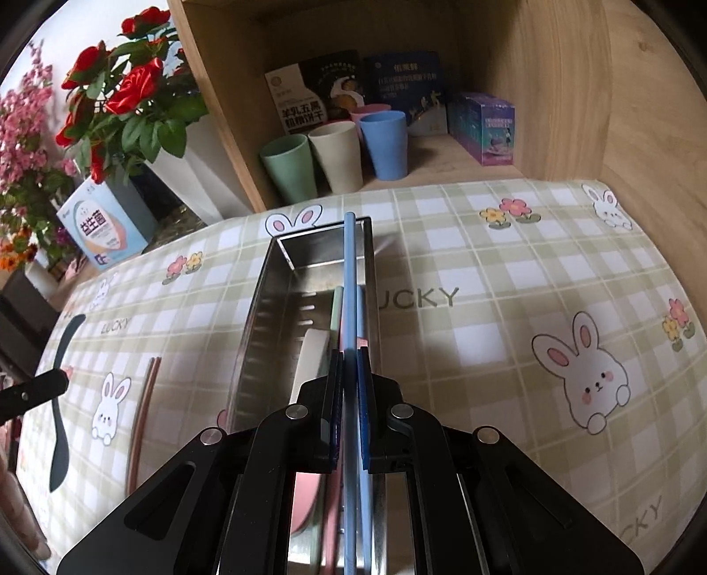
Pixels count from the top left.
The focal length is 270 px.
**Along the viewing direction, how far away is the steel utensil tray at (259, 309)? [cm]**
20.0

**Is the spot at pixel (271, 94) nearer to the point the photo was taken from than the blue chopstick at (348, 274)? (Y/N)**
N

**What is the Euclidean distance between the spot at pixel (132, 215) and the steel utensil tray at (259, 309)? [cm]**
51.8

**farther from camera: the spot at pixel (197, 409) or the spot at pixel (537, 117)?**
spot at pixel (537, 117)

